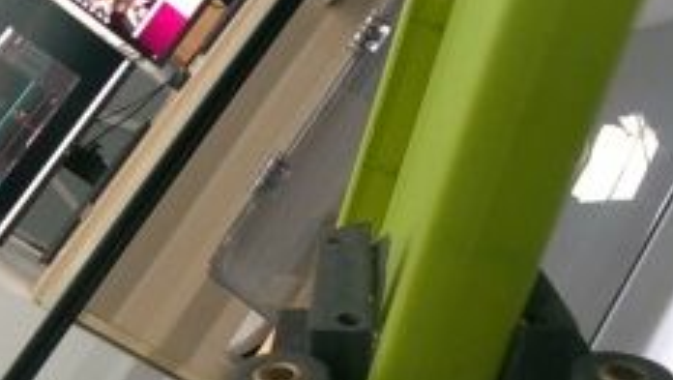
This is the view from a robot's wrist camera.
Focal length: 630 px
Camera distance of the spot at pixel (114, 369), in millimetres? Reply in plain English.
The camera sees the spot at pixel (114, 369) at a depth of 1340 mm.
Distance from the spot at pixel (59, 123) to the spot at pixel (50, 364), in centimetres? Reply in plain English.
Taking depth into account, the spot at pixel (50, 364) and the spot at pixel (59, 123) are 69.0 cm apart.
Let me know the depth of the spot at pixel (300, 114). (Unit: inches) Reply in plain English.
The spot at pixel (300, 114) is at a depth of 59.6 in.
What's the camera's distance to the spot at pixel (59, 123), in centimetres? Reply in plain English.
Looking through the camera, the spot at pixel (59, 123) is about 170.0 cm away.
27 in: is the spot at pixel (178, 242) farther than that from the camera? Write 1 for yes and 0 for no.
1
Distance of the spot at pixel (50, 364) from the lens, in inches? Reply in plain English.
Seen from the camera, the spot at pixel (50, 364) lies at a depth of 50.8 in.
